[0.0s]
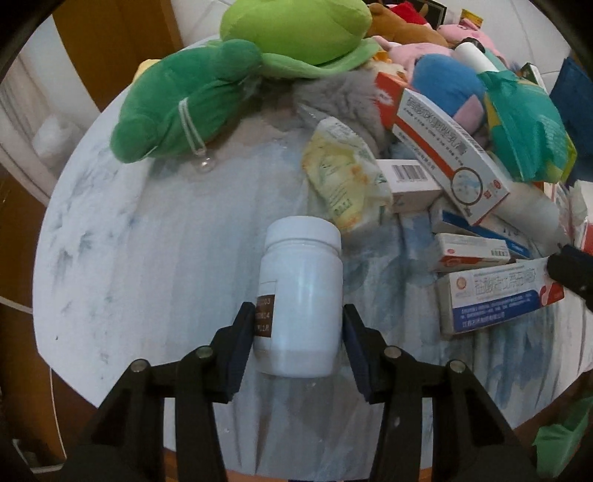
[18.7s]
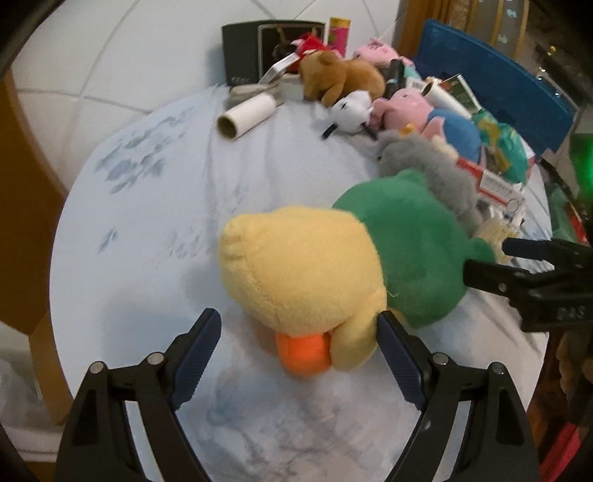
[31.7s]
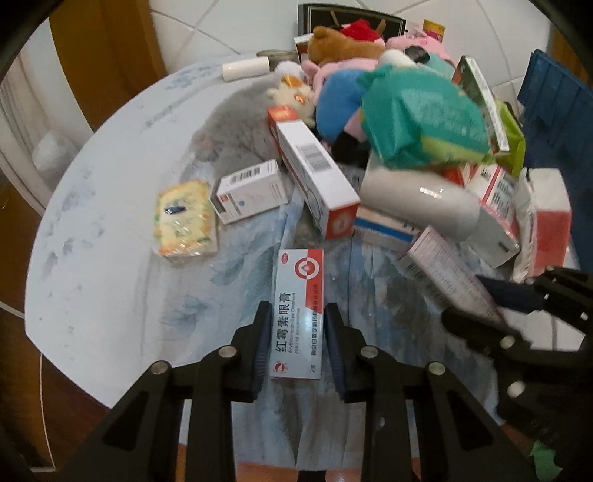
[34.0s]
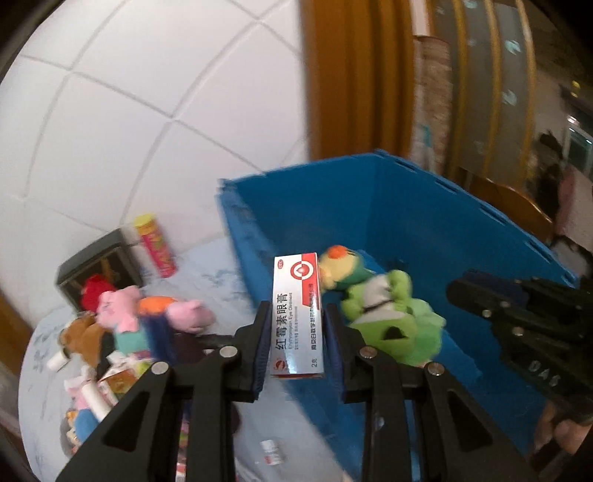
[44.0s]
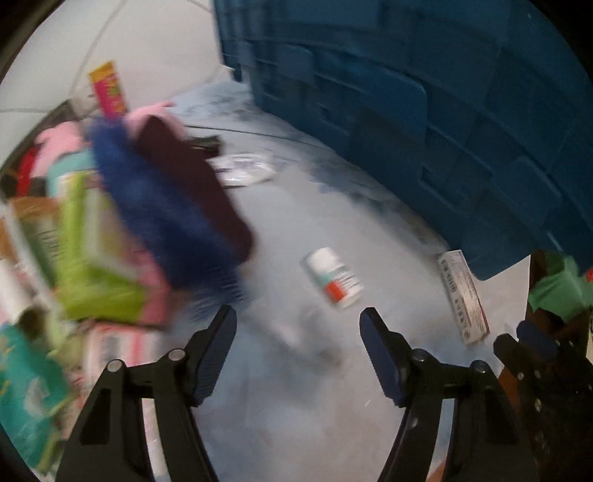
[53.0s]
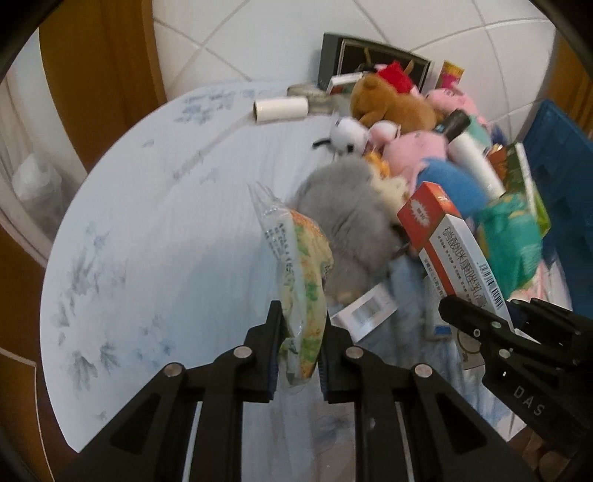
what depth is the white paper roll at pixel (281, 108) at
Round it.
14 in
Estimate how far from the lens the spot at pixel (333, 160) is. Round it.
13 in
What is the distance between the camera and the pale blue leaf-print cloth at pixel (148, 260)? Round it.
9 in
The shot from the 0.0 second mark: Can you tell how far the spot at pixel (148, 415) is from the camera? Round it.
2 in
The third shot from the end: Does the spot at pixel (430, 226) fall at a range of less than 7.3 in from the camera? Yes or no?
no
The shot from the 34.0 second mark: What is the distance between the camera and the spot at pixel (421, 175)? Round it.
17 in
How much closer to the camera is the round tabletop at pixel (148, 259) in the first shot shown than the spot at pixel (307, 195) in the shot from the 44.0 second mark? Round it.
4 in
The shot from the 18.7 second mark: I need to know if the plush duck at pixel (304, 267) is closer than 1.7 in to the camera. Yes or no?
no
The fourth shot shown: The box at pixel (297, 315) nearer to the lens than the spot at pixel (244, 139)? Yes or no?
yes
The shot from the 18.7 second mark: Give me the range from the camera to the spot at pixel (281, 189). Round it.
10 in
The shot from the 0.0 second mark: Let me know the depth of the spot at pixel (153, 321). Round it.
5 in
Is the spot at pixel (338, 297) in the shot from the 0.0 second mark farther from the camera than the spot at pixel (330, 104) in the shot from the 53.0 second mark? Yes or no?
no
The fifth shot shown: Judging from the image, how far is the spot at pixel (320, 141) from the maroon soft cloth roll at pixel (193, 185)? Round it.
8 in
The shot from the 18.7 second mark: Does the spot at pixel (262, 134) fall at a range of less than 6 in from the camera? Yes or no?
no
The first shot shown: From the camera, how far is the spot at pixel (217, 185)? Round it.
7 in
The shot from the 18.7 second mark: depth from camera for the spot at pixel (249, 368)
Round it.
6 in
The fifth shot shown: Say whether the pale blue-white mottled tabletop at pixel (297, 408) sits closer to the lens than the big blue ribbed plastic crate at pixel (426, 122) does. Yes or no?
no
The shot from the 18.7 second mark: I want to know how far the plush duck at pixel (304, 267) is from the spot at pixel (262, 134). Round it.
11 in
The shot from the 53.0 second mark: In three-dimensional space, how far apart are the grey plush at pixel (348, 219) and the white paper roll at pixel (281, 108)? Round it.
12 in
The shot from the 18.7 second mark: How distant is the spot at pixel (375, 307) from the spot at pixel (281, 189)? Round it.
7 in
